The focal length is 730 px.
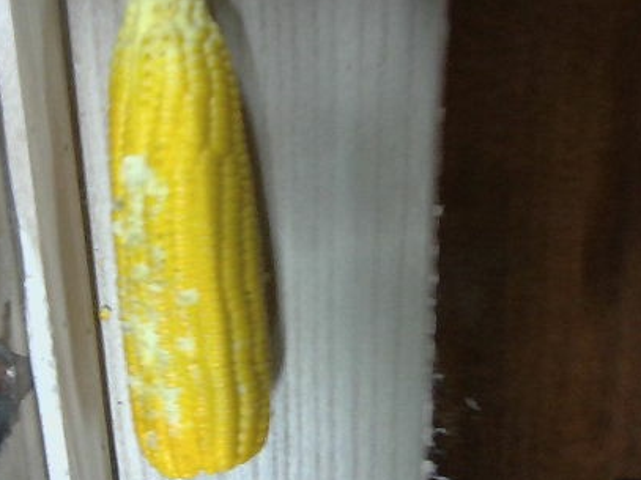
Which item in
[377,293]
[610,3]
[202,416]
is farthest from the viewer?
[377,293]

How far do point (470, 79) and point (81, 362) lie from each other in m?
0.182

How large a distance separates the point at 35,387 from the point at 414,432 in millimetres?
148

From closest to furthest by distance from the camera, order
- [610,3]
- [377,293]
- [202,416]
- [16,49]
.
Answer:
[610,3]
[16,49]
[202,416]
[377,293]

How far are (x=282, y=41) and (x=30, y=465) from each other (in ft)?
0.564

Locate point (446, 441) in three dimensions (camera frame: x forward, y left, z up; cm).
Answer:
(20.2, -3.5, -5.6)

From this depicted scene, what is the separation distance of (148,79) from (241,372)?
102 millimetres

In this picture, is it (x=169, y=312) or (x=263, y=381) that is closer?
(x=169, y=312)

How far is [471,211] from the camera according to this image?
7.27 inches

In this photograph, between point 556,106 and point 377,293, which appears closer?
point 556,106

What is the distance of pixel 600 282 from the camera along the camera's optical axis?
192 millimetres

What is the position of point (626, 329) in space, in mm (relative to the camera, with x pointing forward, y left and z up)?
(195, -82, -24)

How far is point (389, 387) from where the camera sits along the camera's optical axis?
29.5cm

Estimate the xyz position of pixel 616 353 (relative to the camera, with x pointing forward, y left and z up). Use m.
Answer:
(0.198, -0.080, -0.031)

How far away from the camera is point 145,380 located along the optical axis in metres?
0.248

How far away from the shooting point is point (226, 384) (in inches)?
9.79

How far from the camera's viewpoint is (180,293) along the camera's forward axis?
236mm

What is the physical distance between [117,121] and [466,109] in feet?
0.373

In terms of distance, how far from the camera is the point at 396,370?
0.962 ft

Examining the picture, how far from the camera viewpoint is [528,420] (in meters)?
0.202

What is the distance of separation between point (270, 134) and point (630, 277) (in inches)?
5.31

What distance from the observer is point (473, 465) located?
0.205 metres

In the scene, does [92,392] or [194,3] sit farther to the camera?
[92,392]
